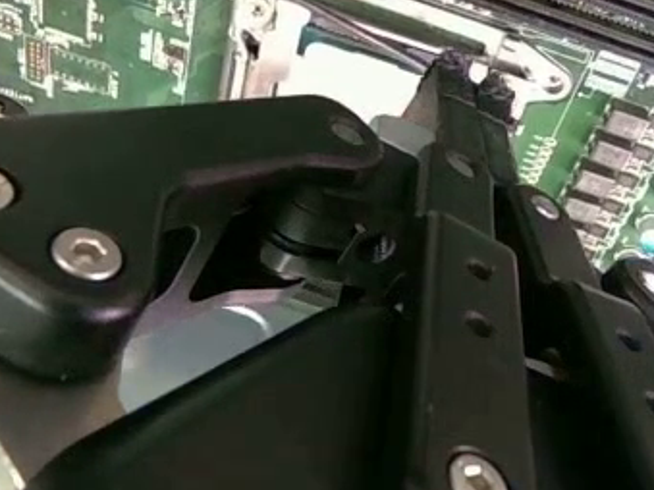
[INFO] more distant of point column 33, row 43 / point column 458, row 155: point column 33, row 43
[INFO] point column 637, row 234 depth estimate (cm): 22
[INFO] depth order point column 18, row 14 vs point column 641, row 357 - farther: point column 18, row 14
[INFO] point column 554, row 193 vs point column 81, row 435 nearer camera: point column 81, row 435
